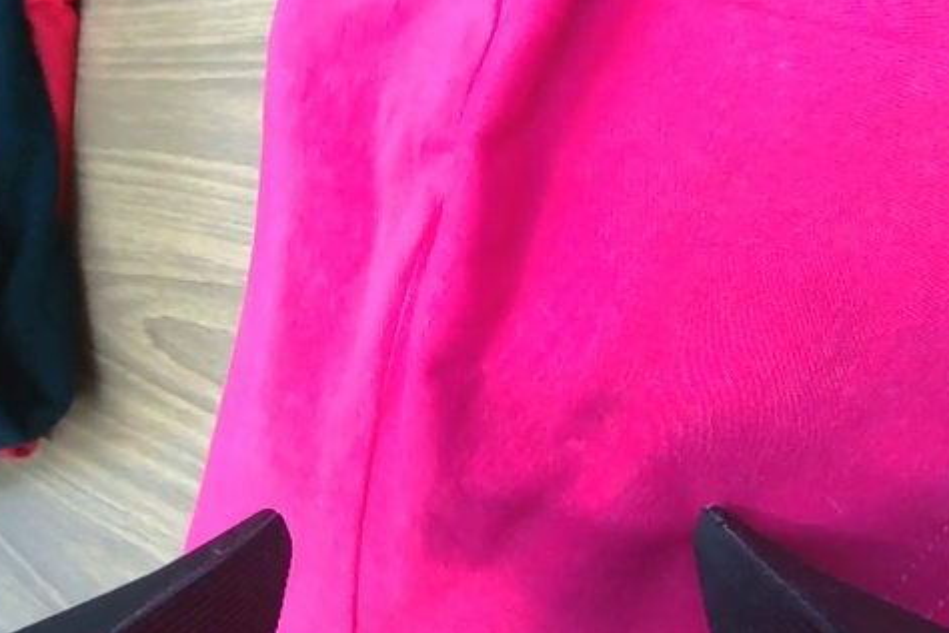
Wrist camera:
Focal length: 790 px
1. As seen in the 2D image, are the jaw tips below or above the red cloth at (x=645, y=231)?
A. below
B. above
A
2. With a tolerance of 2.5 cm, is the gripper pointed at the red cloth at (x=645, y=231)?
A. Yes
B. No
B
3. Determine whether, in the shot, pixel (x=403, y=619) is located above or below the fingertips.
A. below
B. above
A
